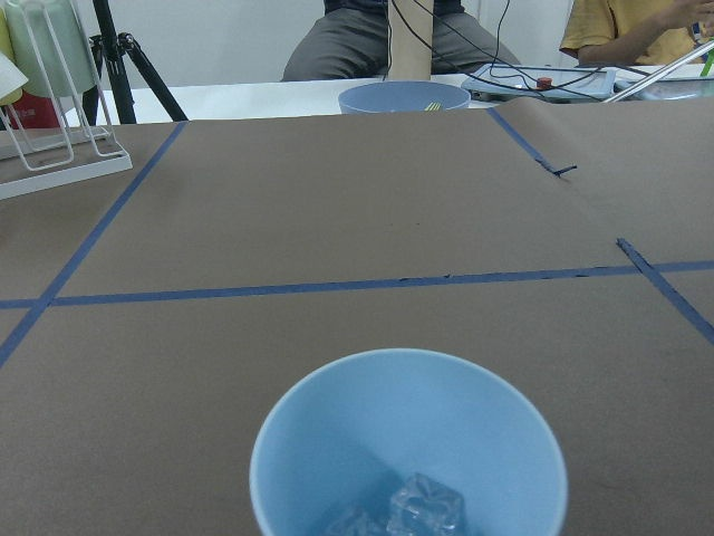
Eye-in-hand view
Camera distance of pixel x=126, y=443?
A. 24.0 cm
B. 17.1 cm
A.
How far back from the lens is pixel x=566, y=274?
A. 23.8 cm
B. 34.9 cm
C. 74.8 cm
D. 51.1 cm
B.
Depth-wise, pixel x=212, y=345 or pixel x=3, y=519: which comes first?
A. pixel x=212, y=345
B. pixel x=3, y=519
B.
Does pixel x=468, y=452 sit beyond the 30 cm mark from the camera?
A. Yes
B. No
B.
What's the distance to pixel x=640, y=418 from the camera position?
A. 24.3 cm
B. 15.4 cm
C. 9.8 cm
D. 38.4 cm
A.
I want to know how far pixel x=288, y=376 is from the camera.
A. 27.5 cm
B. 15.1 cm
A.
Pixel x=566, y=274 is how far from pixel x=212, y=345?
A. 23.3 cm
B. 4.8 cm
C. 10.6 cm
A.
